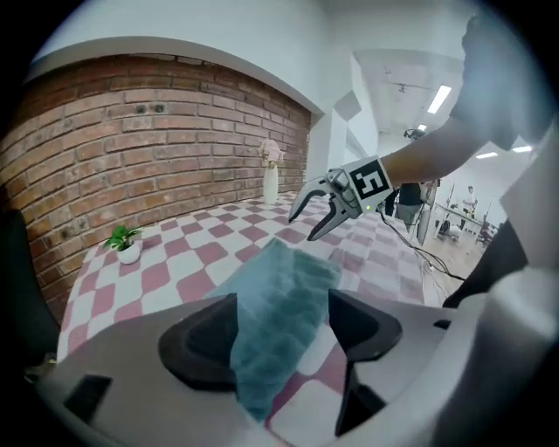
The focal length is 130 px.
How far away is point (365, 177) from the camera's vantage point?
192mm

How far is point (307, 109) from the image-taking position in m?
0.820

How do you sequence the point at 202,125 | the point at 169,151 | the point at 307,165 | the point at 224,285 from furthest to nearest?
the point at 307,165, the point at 202,125, the point at 169,151, the point at 224,285

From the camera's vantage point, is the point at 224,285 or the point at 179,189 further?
the point at 179,189

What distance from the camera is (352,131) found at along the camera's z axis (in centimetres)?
138.6

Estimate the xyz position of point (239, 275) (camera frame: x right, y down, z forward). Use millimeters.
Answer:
(-78, 90, 227)

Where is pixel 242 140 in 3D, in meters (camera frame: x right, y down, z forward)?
(-0.211, -0.447, 0.605)

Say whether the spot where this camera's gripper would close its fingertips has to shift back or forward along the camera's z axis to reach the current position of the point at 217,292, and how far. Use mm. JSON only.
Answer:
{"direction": "forward", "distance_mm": 48}

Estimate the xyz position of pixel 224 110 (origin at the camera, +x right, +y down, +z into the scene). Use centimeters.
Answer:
(-27.0, -54.3, 46.9)

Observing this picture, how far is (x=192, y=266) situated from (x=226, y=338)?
0.816 feet

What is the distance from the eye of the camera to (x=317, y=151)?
3.359 ft

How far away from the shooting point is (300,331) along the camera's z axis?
5.88 inches

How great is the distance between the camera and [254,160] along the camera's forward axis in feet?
2.316

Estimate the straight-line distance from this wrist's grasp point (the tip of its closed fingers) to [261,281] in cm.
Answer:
12.7

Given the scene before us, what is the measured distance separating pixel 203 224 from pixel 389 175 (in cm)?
53.5

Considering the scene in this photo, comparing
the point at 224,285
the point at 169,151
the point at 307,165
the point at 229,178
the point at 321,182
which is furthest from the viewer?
the point at 307,165

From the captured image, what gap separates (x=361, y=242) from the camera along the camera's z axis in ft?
1.237

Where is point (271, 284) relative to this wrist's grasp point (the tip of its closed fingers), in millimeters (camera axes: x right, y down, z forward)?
(-28, 48, 108)

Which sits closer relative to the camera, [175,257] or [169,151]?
[175,257]

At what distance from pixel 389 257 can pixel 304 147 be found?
1043mm

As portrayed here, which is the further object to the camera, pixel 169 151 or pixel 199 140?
pixel 199 140

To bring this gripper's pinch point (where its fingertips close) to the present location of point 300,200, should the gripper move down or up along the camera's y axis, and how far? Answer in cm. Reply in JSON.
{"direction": "up", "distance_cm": 10.5}

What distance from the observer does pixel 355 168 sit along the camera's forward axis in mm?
194

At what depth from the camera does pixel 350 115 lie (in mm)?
975

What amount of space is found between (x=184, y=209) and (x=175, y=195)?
0.076 m

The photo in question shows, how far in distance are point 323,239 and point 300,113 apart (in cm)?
102.8

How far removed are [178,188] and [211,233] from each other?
292mm
